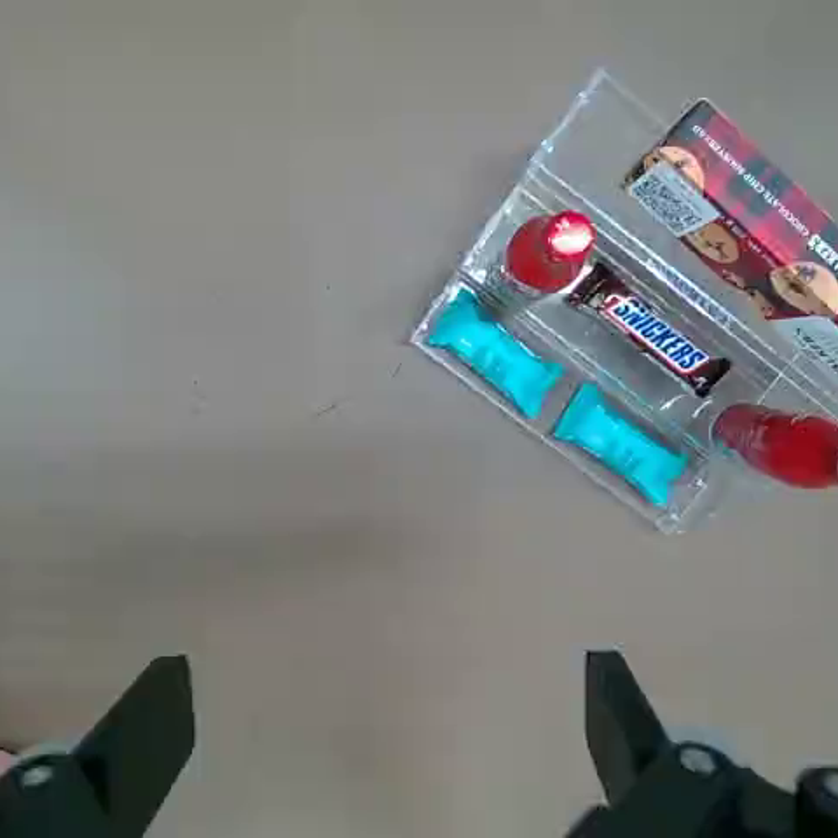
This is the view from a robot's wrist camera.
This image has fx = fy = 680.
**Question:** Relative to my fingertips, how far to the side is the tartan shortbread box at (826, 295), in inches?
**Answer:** Should be 10 in right.

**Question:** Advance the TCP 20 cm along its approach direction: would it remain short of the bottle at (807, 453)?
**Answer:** Yep

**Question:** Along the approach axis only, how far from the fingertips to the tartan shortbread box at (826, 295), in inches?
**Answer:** About 10 in, forward only.

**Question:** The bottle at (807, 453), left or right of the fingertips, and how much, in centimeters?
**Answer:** That's 25 cm right.

